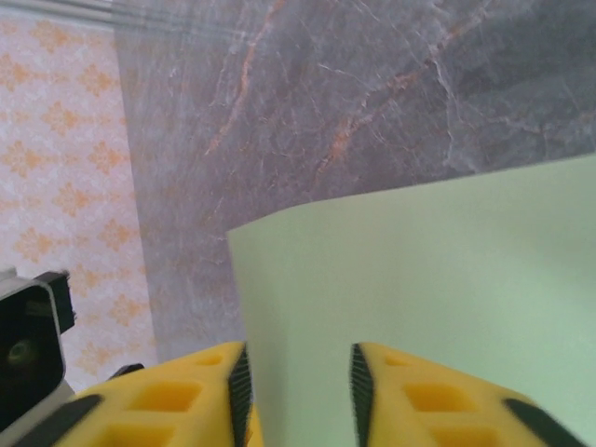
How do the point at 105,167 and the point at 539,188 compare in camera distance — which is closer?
the point at 539,188

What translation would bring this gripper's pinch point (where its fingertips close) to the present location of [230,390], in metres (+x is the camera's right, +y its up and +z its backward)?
(-0.014, 0.002, 0.024)

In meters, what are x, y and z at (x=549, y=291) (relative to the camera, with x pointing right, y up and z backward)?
(0.077, -0.022, -0.112)

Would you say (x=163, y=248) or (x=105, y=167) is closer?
(x=163, y=248)

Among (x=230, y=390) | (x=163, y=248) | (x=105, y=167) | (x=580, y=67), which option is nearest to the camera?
(x=230, y=390)

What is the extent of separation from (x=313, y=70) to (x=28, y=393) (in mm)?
184

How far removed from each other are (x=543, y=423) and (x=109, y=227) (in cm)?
72.4

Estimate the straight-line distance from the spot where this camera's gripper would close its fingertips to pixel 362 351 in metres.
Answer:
0.02

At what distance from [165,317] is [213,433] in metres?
0.55

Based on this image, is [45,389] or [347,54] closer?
[45,389]

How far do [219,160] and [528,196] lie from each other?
24.6 cm

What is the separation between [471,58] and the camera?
0.407ft

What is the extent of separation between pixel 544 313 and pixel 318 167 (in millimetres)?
125

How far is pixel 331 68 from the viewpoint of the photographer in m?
0.18

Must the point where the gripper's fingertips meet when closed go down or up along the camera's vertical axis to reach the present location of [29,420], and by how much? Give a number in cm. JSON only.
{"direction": "down", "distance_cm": 3.2}

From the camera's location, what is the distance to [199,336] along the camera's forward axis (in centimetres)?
42.1

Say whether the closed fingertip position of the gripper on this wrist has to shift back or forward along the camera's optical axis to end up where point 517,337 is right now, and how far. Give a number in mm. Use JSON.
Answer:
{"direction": "forward", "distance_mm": 27}

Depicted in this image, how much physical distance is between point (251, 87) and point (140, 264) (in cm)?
54.9

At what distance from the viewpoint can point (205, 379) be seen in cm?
6.9

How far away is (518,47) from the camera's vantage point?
11.2 cm

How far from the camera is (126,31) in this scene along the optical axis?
0.55 meters

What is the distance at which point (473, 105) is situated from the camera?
0.411ft

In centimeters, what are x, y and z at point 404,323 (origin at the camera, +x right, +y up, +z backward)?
(4.3, -4.3, -15.2)

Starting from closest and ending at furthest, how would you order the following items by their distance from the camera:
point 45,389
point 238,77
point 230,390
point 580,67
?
point 230,390 < point 580,67 < point 45,389 < point 238,77

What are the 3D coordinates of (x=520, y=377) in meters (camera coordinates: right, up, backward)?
(0.074, -0.053, -0.122)

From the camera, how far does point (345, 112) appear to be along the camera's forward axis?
0.583 ft

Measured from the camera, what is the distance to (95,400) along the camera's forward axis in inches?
2.42
